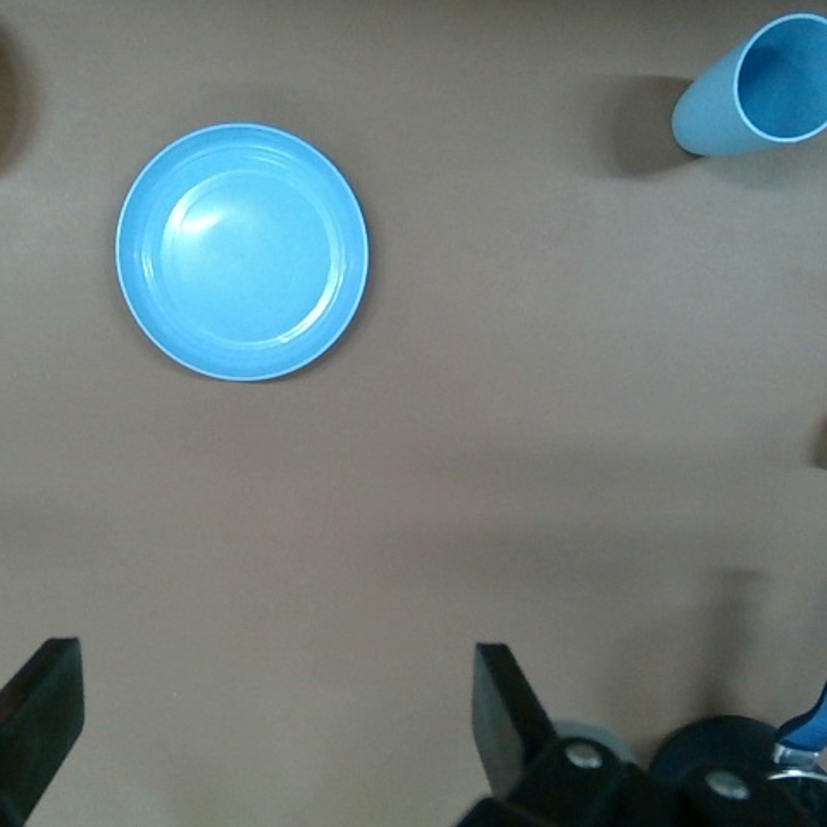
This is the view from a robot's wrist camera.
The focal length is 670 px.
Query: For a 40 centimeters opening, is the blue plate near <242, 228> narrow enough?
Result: yes
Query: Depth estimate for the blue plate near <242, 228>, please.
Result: The depth is 54 centimeters.
